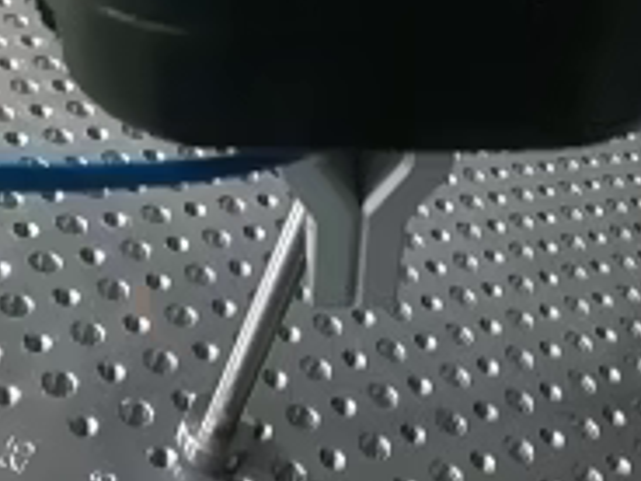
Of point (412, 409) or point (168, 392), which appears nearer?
point (168, 392)

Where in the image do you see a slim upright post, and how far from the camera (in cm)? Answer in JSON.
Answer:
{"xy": [245, 346], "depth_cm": 23.5}

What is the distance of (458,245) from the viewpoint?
36.7cm

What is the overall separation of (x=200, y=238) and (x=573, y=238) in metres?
0.153

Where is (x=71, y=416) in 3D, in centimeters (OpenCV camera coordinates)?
(-5.9, 4.2, 24.9)

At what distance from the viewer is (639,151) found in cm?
47.8

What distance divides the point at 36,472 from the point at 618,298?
221mm

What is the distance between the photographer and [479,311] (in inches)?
13.37

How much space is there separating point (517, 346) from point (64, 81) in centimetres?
17.6

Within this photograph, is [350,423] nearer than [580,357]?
Yes

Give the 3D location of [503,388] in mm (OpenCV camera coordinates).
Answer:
(54, 43, 313)

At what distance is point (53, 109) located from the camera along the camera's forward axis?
1.135 ft

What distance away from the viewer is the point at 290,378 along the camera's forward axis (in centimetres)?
28.5

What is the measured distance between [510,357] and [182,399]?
4.47 inches

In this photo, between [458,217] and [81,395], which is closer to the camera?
[81,395]

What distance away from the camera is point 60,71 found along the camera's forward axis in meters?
0.367

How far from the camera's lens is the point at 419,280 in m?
0.341

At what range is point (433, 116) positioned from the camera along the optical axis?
3.54 inches
